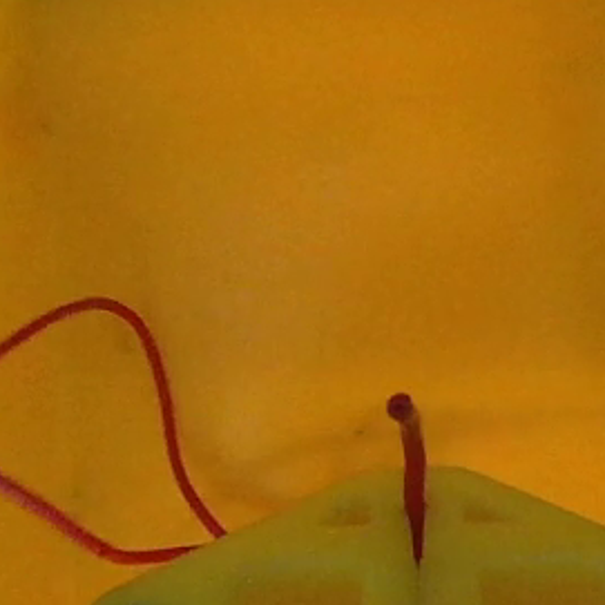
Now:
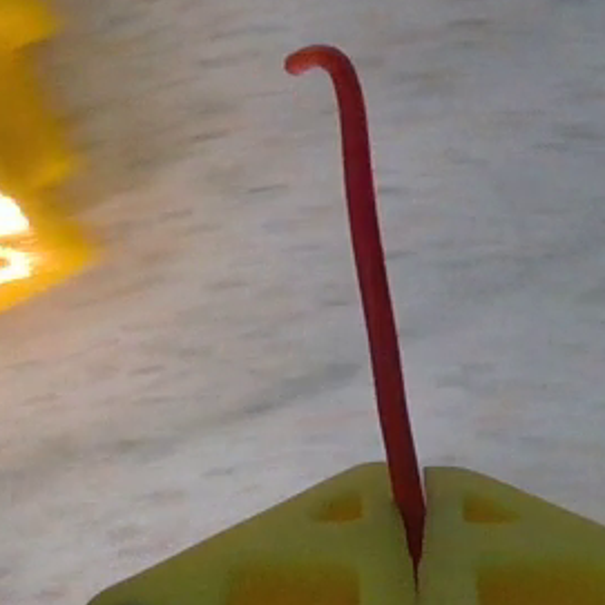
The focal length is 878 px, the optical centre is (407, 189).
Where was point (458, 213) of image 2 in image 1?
out of view
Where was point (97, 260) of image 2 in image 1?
out of view
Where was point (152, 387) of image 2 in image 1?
out of view
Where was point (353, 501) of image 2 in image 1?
on the gripper
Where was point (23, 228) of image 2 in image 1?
out of view
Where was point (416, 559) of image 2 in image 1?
on the gripper
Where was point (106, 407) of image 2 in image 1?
out of view
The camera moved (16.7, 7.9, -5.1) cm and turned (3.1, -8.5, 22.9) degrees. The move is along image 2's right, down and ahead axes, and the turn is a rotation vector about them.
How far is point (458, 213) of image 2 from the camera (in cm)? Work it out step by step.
In image 1: out of view, so can't triangulate
Depth by eye ≈ 15.7 cm
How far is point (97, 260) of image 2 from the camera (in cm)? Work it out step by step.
In image 1: out of view, so can't triangulate
Depth by eye ≈ 17.2 cm
